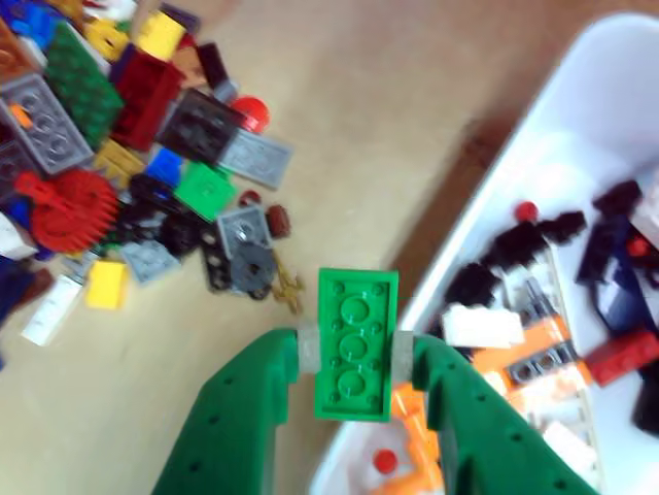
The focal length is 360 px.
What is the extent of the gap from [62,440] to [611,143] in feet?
0.74

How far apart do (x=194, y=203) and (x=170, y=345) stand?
0.05 m

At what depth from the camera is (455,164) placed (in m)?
0.14

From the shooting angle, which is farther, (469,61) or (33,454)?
(469,61)

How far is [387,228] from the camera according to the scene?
5.41 inches

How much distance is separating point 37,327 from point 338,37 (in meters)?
0.16

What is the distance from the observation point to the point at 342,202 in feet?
0.45

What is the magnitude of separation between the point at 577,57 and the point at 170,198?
140 mm

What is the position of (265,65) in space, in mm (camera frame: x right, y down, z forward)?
(-25, -75, 144)

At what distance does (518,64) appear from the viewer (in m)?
0.15

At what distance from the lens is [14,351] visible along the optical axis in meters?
0.12

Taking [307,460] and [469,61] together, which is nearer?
[307,460]

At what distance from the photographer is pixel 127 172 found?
0.13m

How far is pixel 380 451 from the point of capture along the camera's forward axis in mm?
123

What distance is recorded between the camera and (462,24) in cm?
15.4

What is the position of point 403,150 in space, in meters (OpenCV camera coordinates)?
(0.030, -0.041, 0.143)
